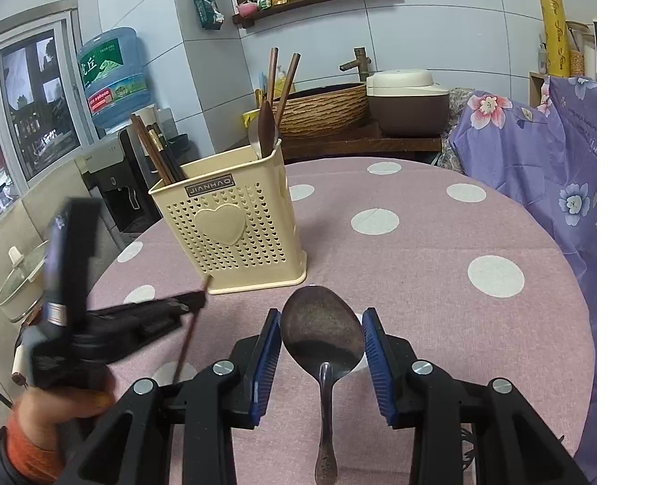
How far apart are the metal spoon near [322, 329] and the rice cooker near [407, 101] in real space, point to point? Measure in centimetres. 66.9 cm
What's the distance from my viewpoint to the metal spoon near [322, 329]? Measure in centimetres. 11.4 cm
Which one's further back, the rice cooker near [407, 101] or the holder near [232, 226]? the rice cooker
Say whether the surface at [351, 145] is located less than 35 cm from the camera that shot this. no
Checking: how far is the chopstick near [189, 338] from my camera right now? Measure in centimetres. 28.9 cm
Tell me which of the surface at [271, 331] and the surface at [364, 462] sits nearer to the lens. the surface at [271, 331]
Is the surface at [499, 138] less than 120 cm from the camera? yes
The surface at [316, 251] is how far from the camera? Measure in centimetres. 36.4 cm
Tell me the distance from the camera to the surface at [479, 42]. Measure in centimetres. 69.8 cm
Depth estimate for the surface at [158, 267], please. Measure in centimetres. 43.0 cm
